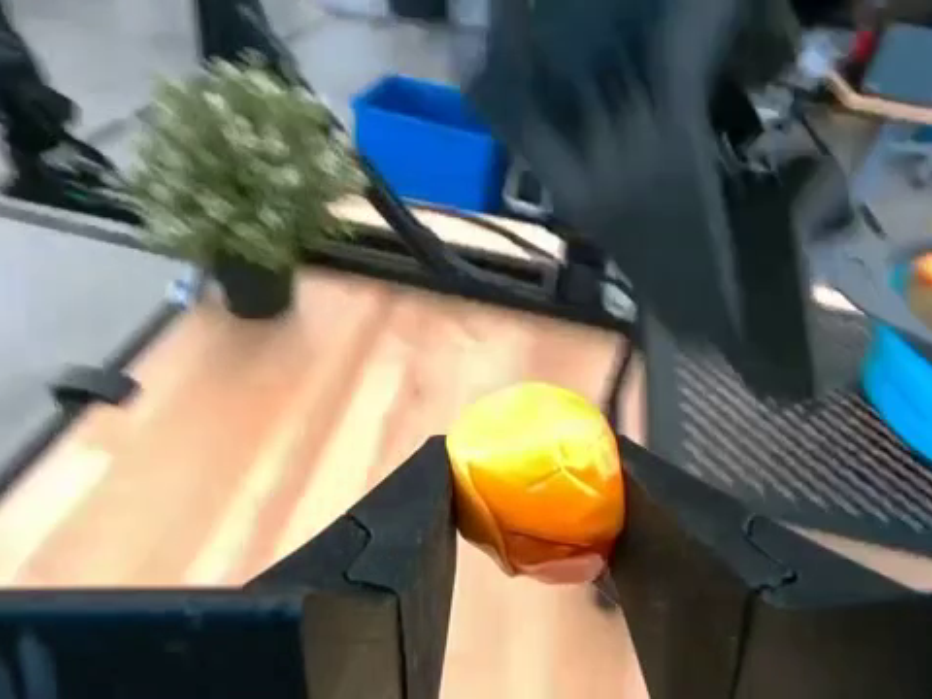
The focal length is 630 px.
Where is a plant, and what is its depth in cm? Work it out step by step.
Location: (241, 175)
Opposite edges: (218, 252), (281, 83)
Span in pixels = √((281 - 218)² + (252 - 83)²) = 180 px
Actual span ≈ 14.0 cm
Depth = focal length × actual span / span in pixels = 630 × 14.0 / 180 = 49.0 cm
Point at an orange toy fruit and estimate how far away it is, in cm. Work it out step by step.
Location: (531, 439)
Opposite edges: (524, 385), (550, 581)
Span in pixels = √((550 - 524)² + (581 - 385)²) = 198 px
Actual span ≈ 2.9 cm
Depth = focal length × actual span / span in pixels = 630 × 2.9 / 198 = 9.2 cm
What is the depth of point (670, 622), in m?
0.07
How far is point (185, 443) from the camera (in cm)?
47.1
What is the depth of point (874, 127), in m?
2.18
